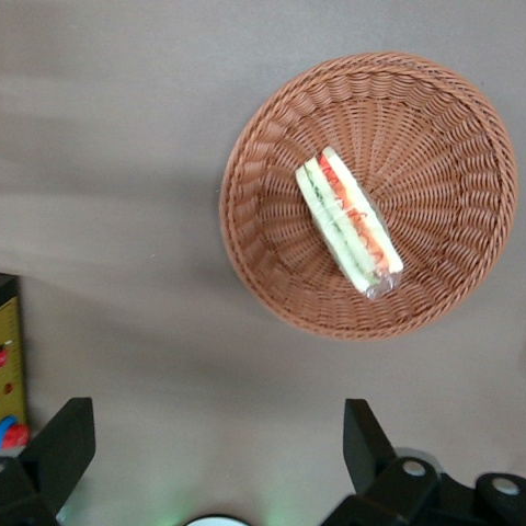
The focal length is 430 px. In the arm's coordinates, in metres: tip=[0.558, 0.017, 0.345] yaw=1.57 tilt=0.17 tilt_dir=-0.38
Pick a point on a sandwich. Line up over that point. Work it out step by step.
Sandwich: at (349, 224)
Where the gripper would land: (259, 220)
Error right in the picture ≈ 0.087 m
Error up in the picture ≈ 0.013 m
Picture right, in the arm's axes = (cos(yaw), sin(yaw)) = (cos(1.57), sin(1.57)) = (0.001, 1.000)
Picture up, in the arm's axes = (-sin(yaw), cos(yaw)) = (-1.000, 0.001)
Move = error right * picture right + error up * picture up = 0.087 * (0.001, 1.000) + 0.013 * (-1.000, 0.001) = (-0.013, 0.087) m
Target = tip + move = (0.558, 0.017) + (-0.013, 0.087) = (0.545, 0.104) m
Distance to move = sqrt((-0.013)^2 + 0.087^2) = 0.088 m
Lined up to begin with (within 0.02 m)? 0.088 >= 0.02, so no
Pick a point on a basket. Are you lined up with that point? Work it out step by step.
Basket: at (448, 144)
Where the gripper would land: (259, 220)
Error right in the picture ≈ 0.199 m
Error up in the picture ≈ 0.082 m
Picture right, in the arm's axes = (cos(yaw), sin(yaw)) = (cos(1.57), sin(1.57)) = (0.001, 1.000)
Picture up, in the arm's axes = (-sin(yaw), cos(yaw)) = (-1.000, 0.001)
Move = error right * picture right + error up * picture up = 0.199 * (0.001, 1.000) + 0.082 * (-1.000, 0.001) = (-0.082, 0.199) m
Target = tip + move = (0.558, 0.017) + (-0.082, 0.199) = (0.476, 0.216) m
Distance to move = sqrt((-0.082)^2 + 0.199^2) = 0.215 m
Lined up (within 0.02 m)? 0.215 >= 0.02, so no
